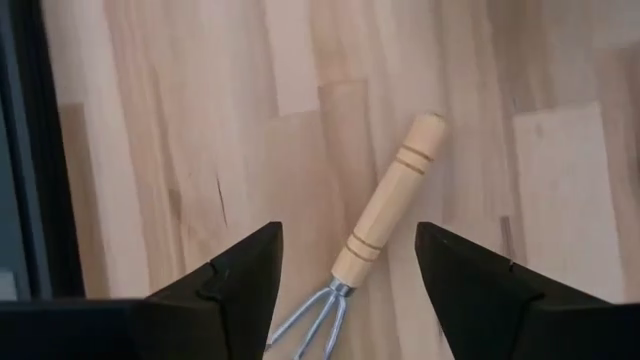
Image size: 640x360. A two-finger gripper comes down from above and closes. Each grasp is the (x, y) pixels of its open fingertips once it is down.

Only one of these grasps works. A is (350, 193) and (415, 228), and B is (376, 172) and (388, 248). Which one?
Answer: A

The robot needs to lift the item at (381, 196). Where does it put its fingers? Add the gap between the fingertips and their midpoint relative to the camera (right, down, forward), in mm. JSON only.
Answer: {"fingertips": [[348, 192], [417, 229]], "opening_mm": 40, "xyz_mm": [31, 14, 167]}

